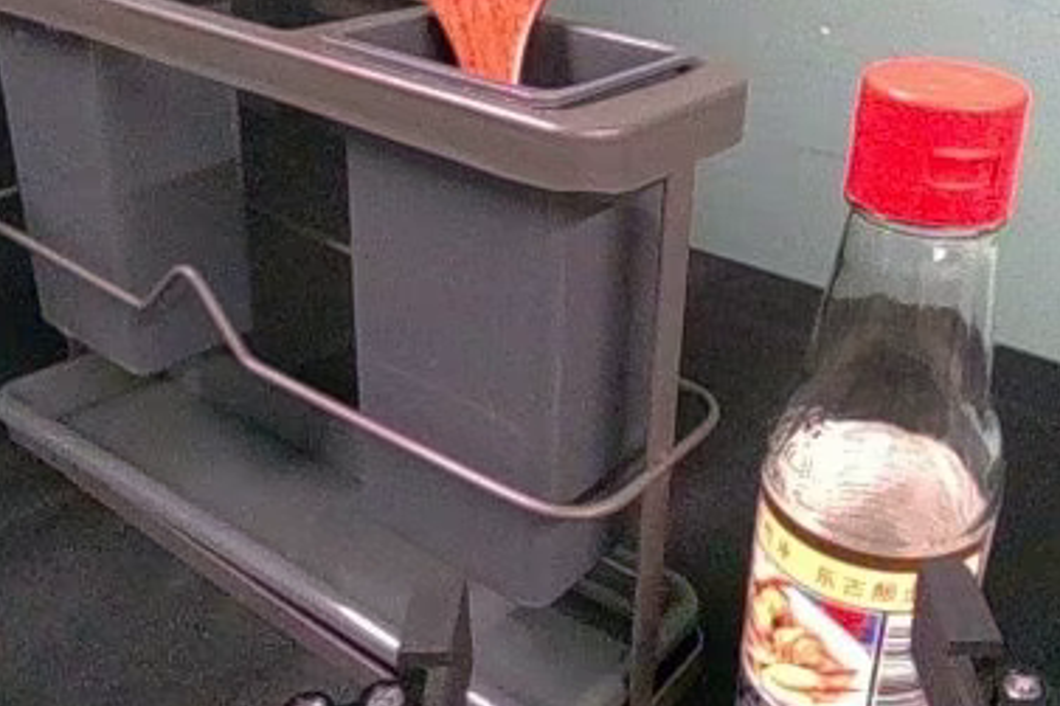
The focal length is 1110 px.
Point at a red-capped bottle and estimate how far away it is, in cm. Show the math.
Position in the image: (884, 465)
Edges: (774, 429), (1002, 460)
Size in pixels = √((1002 - 774)² + (460 - 429)²) = 230 px
Physical size ≈ 4.4 cm
Distance from the camera = focal length × physical size / size in pixels = 1110 × 4.4 / 230 = 21.2 cm
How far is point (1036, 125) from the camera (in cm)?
72.1
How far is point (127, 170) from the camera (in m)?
0.301
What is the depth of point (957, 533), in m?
0.209
